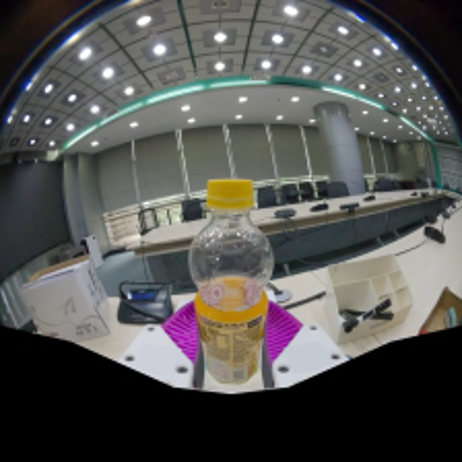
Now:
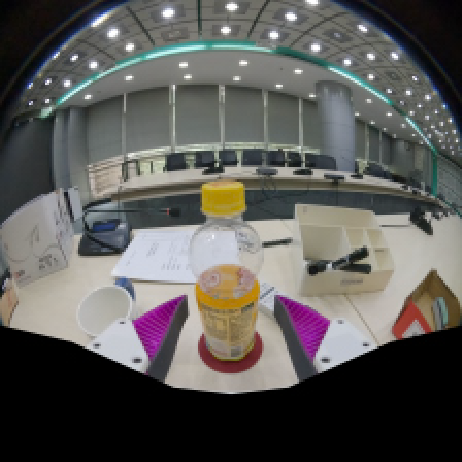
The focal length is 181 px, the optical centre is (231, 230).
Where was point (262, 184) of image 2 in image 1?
[283, 227]
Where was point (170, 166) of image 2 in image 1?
[186, 213]
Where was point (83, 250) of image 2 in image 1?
[123, 318]
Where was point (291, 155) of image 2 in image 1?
[303, 186]
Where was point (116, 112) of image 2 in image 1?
[126, 160]
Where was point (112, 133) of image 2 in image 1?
[124, 181]
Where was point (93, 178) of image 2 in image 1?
[110, 226]
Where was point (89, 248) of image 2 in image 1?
[131, 317]
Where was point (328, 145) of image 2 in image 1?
[337, 170]
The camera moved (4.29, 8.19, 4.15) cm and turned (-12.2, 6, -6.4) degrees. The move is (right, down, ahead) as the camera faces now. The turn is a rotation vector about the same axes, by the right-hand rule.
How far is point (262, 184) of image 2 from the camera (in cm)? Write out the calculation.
Same point in image 1: (283, 227)
Lens distortion: small
Corrected for the turn = (283, 227) rotated by (12.2, -6, 6.4) degrees = (266, 193)
Disparity in y = 193 − 184 = 9 px, too small to triangulate
Depth ≈ 157.7 cm
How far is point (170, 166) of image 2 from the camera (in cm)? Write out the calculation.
Same point in image 1: (186, 213)
Lens distortion: too large to triangulate
Depth ≈ 415.3 cm
